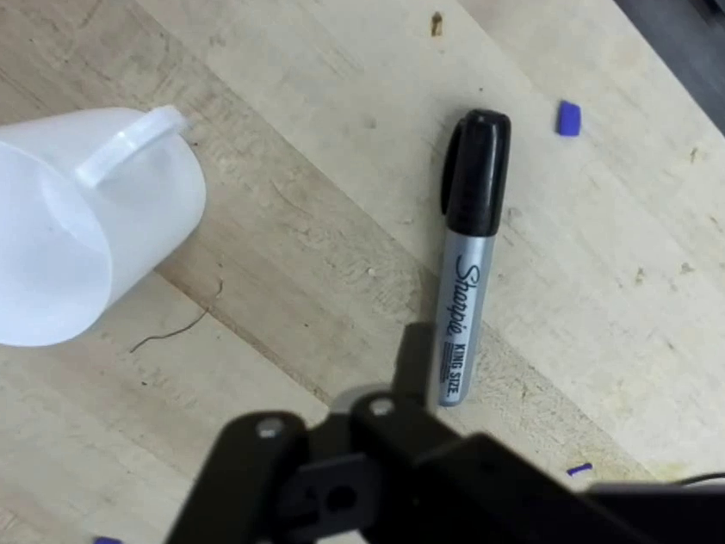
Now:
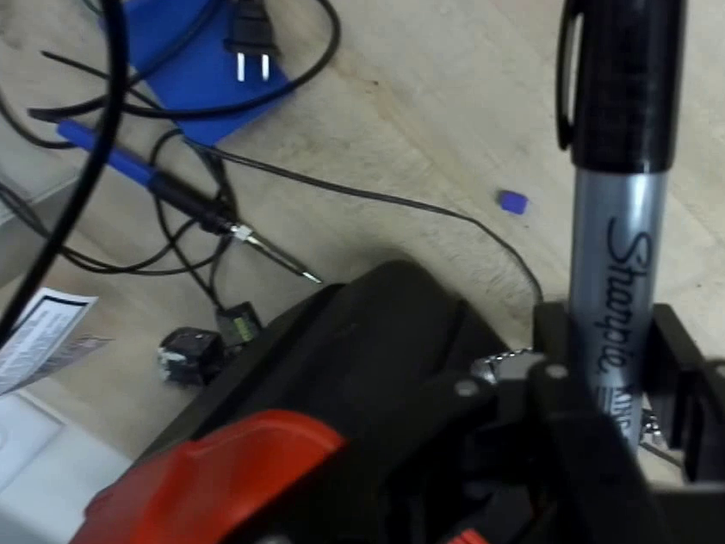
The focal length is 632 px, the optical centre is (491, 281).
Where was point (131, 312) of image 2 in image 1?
out of view
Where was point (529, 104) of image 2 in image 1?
[104, 462]
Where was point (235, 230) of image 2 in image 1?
out of view
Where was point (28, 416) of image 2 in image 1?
out of view
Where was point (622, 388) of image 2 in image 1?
moved
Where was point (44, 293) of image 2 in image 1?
out of view
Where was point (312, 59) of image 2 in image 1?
out of view
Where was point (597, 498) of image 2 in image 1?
on the gripper
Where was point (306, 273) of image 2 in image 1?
out of view
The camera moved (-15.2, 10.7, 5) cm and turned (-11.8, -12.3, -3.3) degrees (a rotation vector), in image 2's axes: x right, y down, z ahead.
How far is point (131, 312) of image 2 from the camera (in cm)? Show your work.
Match in image 1: out of view, so can't triangulate
Depth by eye ≈ 48.9 cm
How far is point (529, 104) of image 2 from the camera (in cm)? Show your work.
Match in image 1: (104, 462)
Lens distortion: small
Without the rotation = (104, 462) rotated by (11.8, 12.3, 3.3) degrees = (275, 300)
Parallax in x = 275 - 529 = -254 px
Pixels from centre = 275 - 491 = -216 px
Depth = (focal length × move right - pixels from centre × move ahead) / parallax = (632 × (-15.2) - (-216) × 5) / (-254) = (-9606.4 - (-1080)) / (-254) = -8526.4 / (-254) = 33.6 cm
